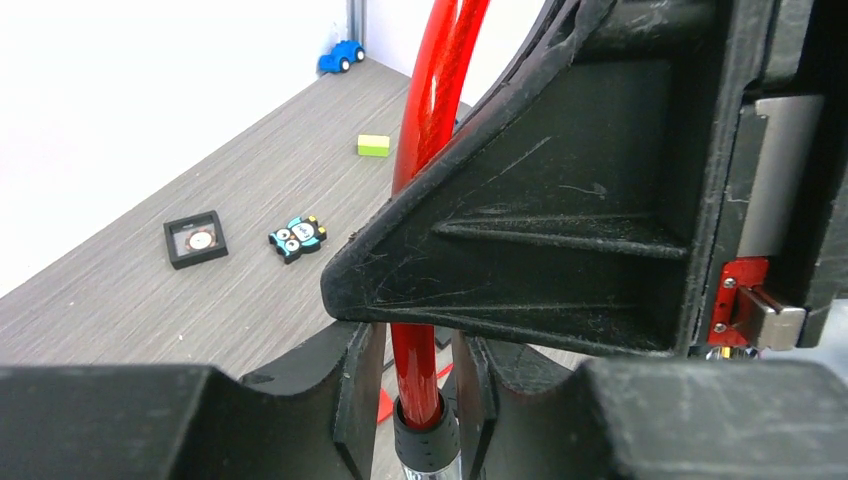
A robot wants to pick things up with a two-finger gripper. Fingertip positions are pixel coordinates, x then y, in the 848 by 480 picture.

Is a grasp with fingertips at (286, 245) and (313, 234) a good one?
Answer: No

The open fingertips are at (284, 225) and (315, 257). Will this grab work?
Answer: Yes

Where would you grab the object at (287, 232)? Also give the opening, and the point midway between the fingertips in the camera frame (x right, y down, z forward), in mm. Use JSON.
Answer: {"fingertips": [[273, 256], [330, 233]], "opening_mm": 84, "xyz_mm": [-171, 5, 608]}

